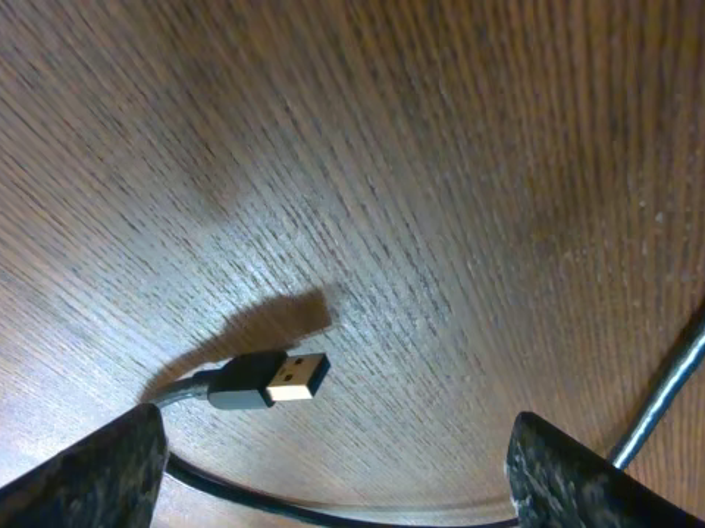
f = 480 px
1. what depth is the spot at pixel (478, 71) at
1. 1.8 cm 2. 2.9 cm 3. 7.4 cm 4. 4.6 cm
3. 7.4 cm
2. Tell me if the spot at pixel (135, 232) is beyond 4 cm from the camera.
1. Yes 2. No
1. Yes
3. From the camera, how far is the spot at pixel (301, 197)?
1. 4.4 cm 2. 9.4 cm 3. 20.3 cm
2. 9.4 cm
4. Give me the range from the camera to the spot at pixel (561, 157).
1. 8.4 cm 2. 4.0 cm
1. 8.4 cm
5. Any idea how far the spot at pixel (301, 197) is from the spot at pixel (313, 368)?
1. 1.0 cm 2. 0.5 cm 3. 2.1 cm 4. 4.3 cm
4. 4.3 cm
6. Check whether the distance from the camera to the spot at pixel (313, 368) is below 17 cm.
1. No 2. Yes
2. Yes
